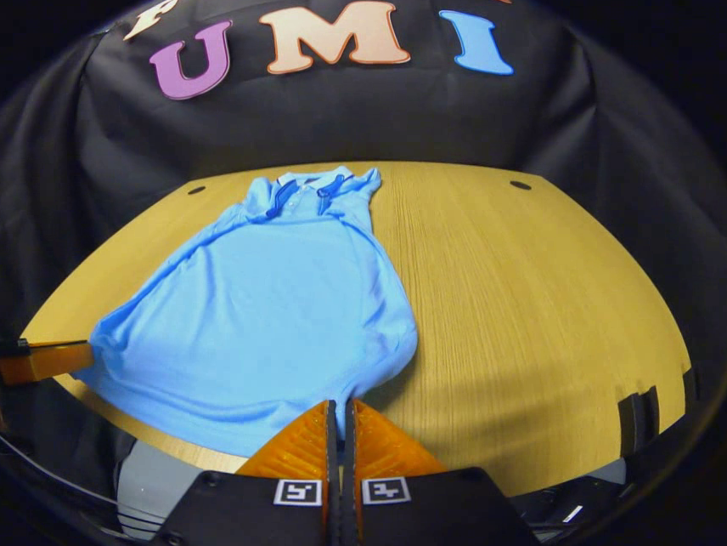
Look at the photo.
The camera is separated from the shirt @ (262, 319) by 25.5 cm.
In the depth comparison of pixel (515, 315) and pixel (169, 119), the closer one is pixel (515, 315).
Pixel (280, 295) lies at roughly 28.1 cm from the camera.
The nearer to the camera, of pixel (521, 127) and pixel (570, 295), is pixel (570, 295).
Measured from the camera, the closer of pixel (309, 89) and pixel (416, 270) is pixel (416, 270).
distance from the shirt @ (262, 319) to pixel (280, 295) is roughly 3.8 cm
